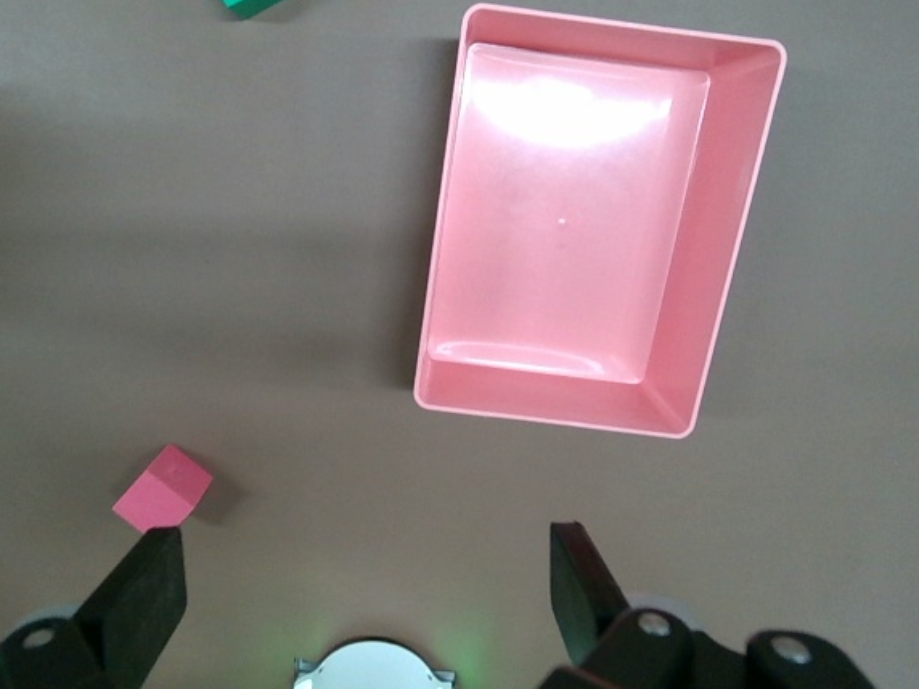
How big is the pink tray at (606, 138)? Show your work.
True size ≈ 32.8 cm
Opposite edges: (573, 424), (626, 22)
Size in the image = √((626 − 573)² + (424 − 22)²) = 405 px
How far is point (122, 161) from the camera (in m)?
0.587
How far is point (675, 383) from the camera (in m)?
0.563
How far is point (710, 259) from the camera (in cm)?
52.7
